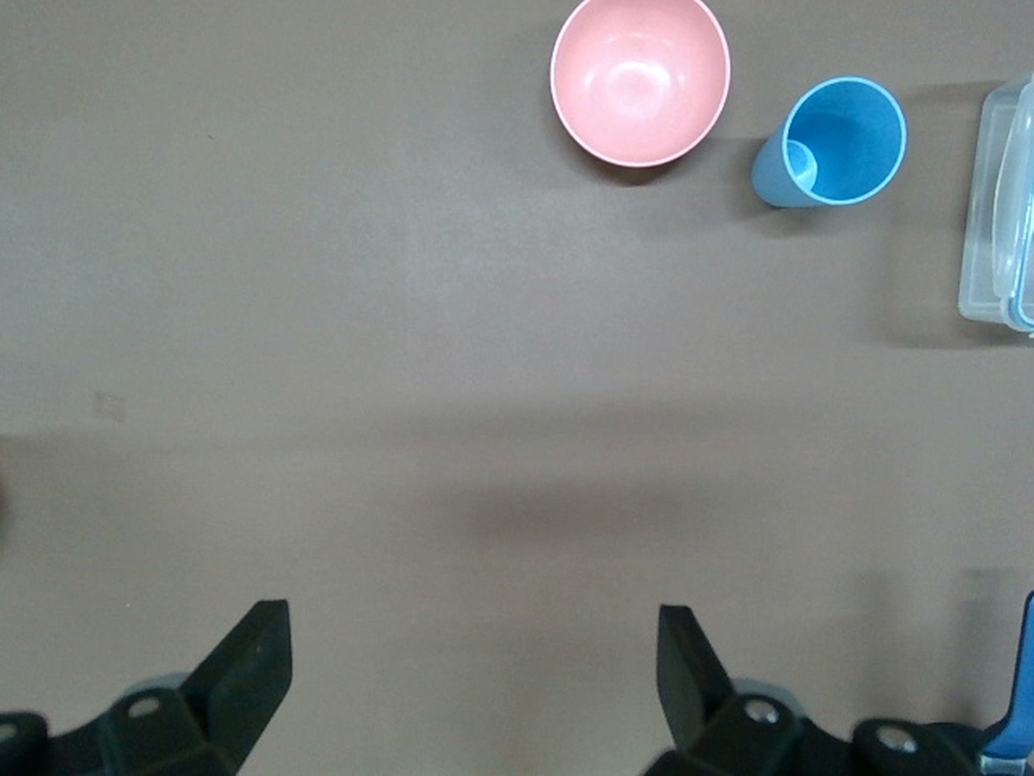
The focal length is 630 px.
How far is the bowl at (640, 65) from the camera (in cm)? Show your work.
True span ≈ 13.2 cm
Opposite edges: (551, 83), (727, 83)
Apparent span = 727 - 551 = 176 px
Distance = focal length * true span / apparent span = 630 * 13.2 / 176 = 47.2 cm
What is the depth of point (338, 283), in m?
0.55
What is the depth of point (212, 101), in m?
0.53
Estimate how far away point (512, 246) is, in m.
0.54
